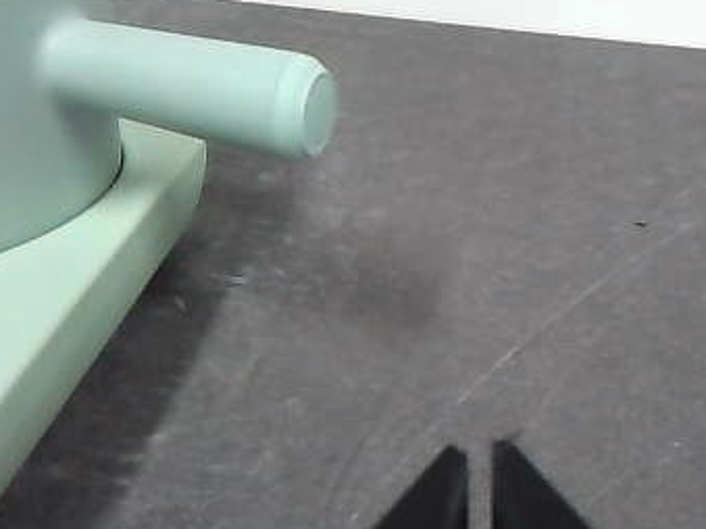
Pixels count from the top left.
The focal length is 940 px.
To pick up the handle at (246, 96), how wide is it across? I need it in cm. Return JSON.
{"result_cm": 2.8}
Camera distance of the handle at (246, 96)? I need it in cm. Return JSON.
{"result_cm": 26.4}
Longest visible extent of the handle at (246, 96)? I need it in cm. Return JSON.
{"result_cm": 8.6}
